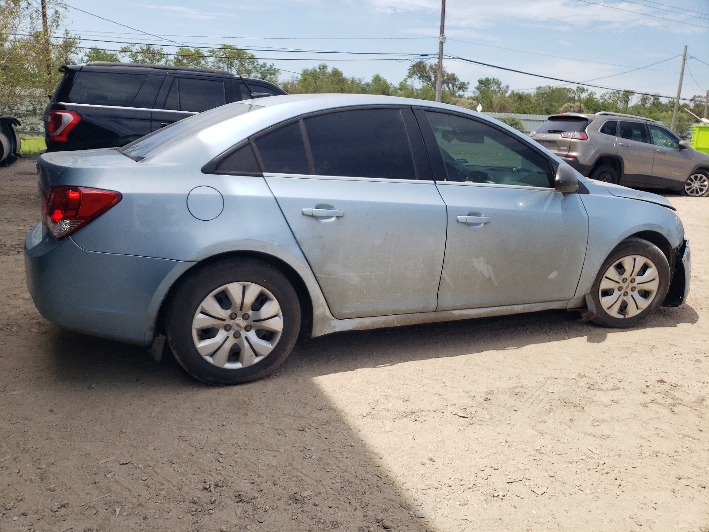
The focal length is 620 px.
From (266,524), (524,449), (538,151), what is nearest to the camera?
(266,524)

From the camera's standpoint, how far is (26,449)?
2.76m

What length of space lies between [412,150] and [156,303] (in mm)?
1805

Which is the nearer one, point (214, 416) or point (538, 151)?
point (214, 416)

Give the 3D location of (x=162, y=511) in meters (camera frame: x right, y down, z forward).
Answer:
(-0.74, 0.95, 2.38)

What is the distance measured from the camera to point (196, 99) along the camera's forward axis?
8.60m

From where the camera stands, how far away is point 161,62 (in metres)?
47.2

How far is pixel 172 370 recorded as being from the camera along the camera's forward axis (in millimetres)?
3691

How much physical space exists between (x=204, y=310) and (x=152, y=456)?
0.82 metres

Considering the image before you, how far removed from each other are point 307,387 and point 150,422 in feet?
2.94

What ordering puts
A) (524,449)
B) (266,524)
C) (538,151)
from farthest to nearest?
1. (538,151)
2. (524,449)
3. (266,524)

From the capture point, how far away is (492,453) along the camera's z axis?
9.56 ft

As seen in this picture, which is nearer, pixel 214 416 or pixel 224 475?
pixel 224 475

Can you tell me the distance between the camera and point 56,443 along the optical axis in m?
2.82

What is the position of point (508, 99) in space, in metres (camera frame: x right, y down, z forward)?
(18.00, -19.34, 72.00)

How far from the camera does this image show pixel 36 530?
2232 millimetres

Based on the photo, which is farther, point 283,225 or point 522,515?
point 283,225

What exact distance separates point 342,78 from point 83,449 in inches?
2770

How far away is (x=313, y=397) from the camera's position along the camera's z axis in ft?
11.3

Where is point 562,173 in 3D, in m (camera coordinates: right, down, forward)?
(1.41, -0.63, 4.19)

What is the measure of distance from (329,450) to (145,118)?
6612 mm

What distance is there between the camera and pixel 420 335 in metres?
4.53

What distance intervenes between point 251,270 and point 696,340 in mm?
3441
